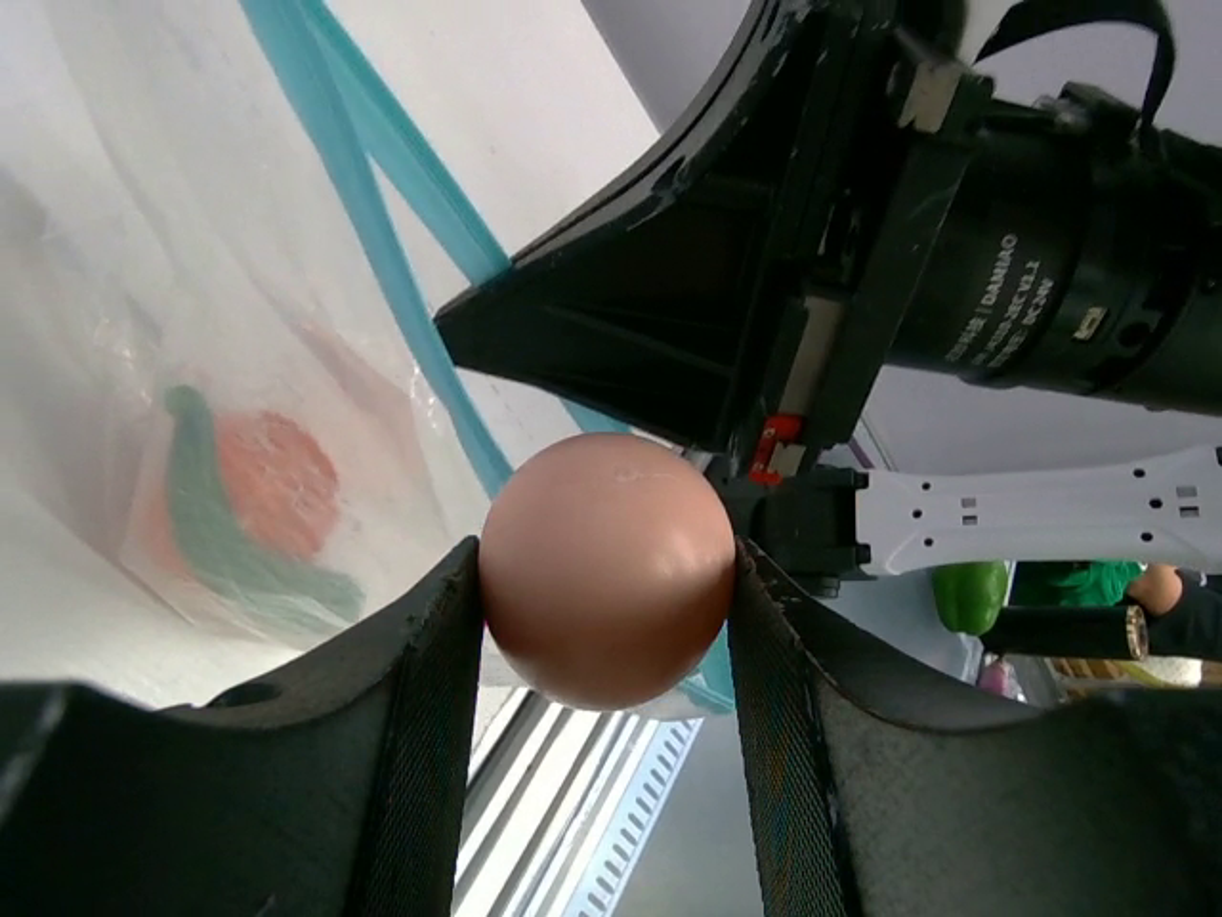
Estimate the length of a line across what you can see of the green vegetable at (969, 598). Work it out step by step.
Real size ≈ 7.3 cm
Endpoints: (936, 598), (1005, 598)
Size in the image = 1005 - 936 = 69 px
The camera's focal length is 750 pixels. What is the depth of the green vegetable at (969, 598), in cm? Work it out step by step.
Distance from the camera = focal length × real size / size in the image = 750 × 7.3 / 69 = 79.3 cm
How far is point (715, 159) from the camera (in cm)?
14.5
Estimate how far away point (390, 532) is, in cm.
40.7
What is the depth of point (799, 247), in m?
0.15
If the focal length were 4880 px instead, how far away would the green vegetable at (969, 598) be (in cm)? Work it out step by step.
Distance from the camera = focal length × real size / size in the image = 4880 × 7.3 / 69 = 516.3 cm
